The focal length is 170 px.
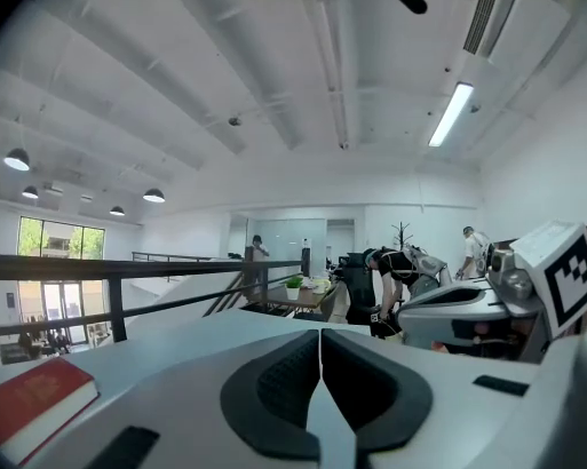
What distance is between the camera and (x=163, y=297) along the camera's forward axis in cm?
235.4

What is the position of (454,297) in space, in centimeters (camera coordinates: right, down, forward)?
(17.5, 6.8, 13.2)

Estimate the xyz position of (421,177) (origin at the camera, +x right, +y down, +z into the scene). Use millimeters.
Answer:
(2678, -1276, 3004)

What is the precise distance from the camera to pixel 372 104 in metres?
2.385

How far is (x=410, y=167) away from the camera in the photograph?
3.122 m

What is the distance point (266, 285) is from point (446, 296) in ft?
6.342

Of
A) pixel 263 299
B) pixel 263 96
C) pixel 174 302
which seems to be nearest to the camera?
pixel 174 302

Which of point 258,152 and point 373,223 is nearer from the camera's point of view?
point 373,223

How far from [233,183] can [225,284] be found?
2.608 metres

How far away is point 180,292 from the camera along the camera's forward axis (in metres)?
2.610

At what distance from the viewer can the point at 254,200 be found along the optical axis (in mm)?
4277

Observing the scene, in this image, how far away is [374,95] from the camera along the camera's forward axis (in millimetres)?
2192

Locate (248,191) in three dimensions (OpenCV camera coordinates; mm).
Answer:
(-1143, -1094, 4374)

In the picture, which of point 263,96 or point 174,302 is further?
point 263,96

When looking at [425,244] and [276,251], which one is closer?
[425,244]

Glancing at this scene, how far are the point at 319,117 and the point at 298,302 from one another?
336.2 centimetres

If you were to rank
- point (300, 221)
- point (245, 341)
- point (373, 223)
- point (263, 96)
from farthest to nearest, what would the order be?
point (300, 221)
point (373, 223)
point (263, 96)
point (245, 341)

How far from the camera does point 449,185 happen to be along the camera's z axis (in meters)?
2.763

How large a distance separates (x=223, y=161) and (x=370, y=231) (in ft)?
14.408

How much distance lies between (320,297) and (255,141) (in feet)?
13.461

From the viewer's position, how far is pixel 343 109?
247.9cm

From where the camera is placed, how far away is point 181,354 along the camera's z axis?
1.483 feet

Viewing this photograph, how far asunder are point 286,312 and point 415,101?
392.9 cm
